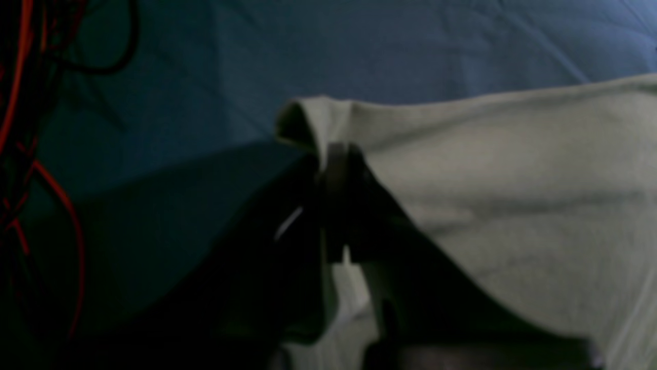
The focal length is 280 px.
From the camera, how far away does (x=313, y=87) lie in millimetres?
146

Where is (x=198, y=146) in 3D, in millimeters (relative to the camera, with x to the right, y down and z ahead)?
(-62, -19, 129)

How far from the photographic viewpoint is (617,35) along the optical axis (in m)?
0.212

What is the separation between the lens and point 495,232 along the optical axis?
0.565 ft

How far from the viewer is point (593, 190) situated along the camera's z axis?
0.622 ft

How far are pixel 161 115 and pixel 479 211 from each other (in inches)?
6.91

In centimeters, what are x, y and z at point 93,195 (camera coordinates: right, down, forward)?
(-10.1, 0.3, 11.6)

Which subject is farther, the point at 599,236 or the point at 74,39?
the point at 599,236

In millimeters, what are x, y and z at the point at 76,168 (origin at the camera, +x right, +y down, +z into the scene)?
(-107, -8, 115)

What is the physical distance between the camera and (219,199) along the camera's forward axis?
130 millimetres

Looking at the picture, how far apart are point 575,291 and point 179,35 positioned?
0.913ft

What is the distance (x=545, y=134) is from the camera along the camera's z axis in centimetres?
18.6

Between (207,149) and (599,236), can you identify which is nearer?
(207,149)

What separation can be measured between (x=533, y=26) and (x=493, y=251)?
0.512 ft

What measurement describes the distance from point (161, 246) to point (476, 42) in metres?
0.212

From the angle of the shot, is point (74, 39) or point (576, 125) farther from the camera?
point (576, 125)

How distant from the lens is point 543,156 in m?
0.182

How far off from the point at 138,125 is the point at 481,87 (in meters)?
0.192

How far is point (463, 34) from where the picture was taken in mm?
174

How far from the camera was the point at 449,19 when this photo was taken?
0.172 meters

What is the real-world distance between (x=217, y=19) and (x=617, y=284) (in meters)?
0.302
